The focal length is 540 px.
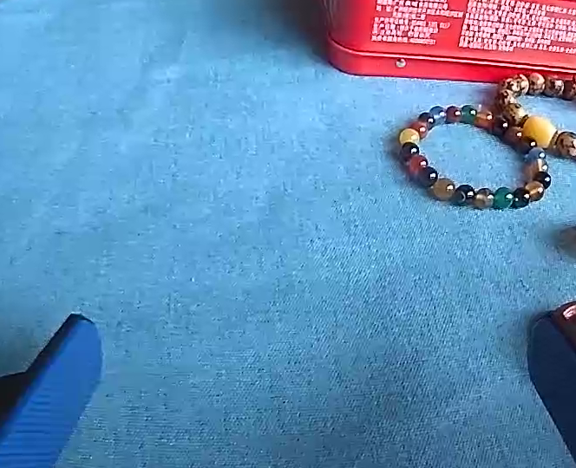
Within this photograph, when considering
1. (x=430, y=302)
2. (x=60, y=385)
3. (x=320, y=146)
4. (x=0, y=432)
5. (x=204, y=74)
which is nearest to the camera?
(x=0, y=432)

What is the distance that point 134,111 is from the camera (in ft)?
0.735

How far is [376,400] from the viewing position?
142 millimetres

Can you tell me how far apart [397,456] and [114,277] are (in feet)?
0.331

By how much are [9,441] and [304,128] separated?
17.5 centimetres

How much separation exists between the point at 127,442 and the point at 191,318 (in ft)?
0.143

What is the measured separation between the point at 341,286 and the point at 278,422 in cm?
5.0

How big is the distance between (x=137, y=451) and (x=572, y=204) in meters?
0.182

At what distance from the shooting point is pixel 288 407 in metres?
0.140

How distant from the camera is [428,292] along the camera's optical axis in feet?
0.548

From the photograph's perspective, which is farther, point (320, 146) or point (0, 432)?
point (320, 146)

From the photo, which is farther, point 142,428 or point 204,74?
point 204,74

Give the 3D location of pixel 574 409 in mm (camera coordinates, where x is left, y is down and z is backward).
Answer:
(-53, 35, -87)

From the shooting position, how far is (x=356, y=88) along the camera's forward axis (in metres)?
0.243

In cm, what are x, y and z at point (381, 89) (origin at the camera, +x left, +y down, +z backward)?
(-4.4, -6.8, -24.4)

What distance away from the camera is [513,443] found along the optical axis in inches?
5.20

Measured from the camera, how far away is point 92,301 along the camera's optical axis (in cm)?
15.8

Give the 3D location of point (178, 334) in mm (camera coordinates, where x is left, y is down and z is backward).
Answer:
(32, 30, -154)

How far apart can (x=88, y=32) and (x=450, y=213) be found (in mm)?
219

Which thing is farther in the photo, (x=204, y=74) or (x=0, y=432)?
(x=204, y=74)

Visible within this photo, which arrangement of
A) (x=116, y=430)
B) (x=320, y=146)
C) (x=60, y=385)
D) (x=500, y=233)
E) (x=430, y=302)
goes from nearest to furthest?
(x=60, y=385) → (x=116, y=430) → (x=430, y=302) → (x=500, y=233) → (x=320, y=146)

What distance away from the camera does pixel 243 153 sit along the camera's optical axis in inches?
8.20

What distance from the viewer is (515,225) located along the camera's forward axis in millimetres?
187
